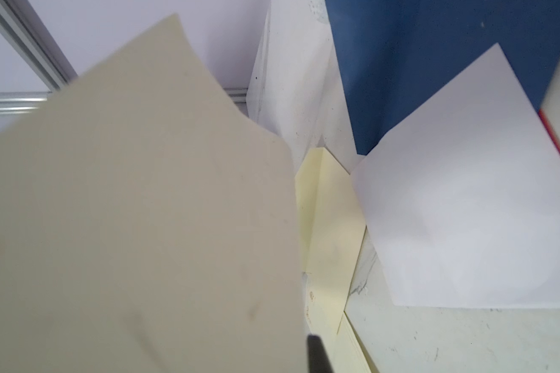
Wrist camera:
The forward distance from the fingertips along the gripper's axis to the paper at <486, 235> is 3 inches.
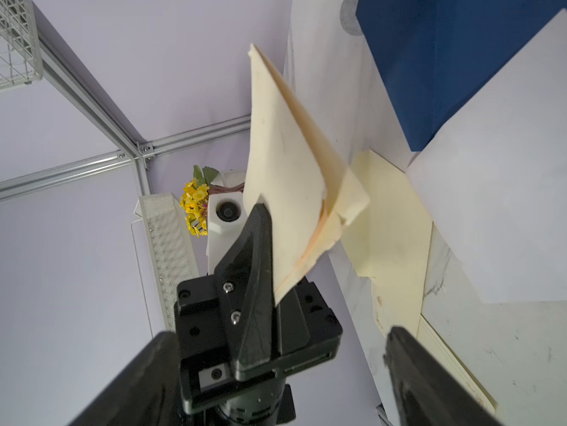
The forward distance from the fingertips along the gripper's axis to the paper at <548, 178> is 3 inches.
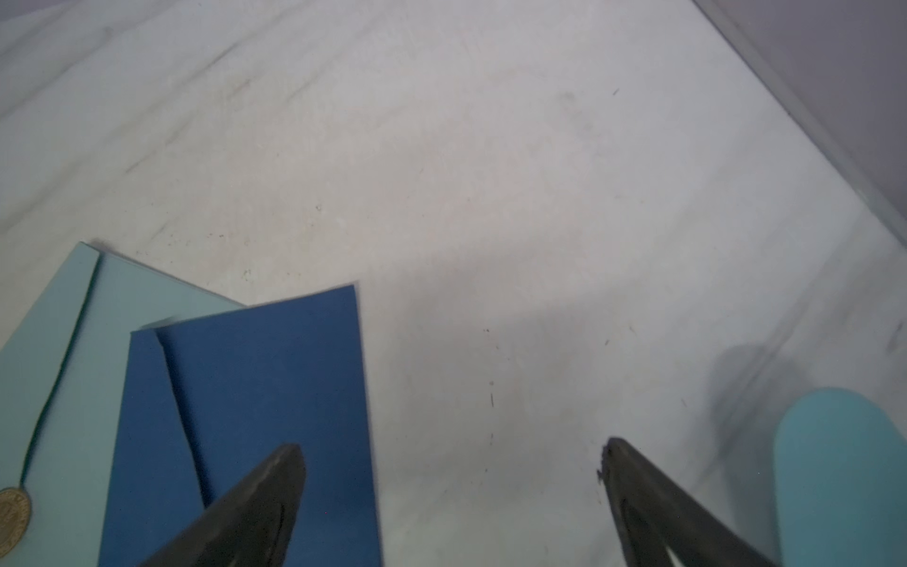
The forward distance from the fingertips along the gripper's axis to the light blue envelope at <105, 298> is 3 inches.
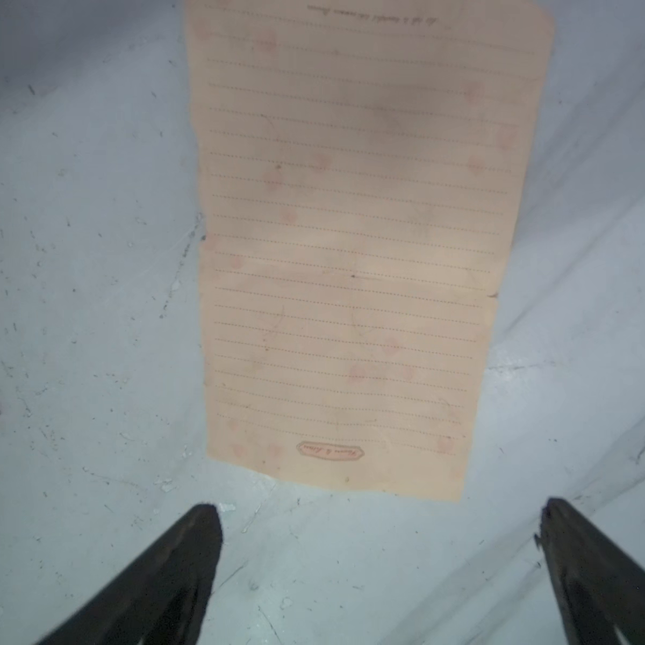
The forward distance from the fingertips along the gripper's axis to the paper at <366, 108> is 4 inches.
